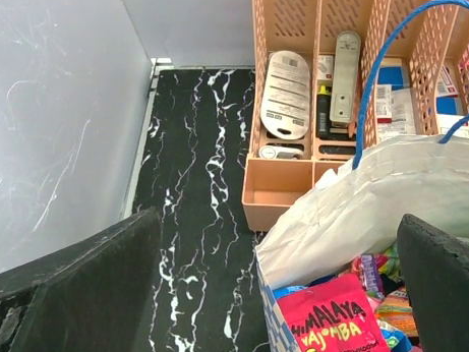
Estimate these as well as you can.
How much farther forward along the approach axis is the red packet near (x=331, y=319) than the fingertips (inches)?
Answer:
1.5 in
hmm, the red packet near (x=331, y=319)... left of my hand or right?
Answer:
right
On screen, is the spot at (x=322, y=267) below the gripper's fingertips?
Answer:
yes
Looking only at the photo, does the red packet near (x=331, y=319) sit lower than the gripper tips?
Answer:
yes
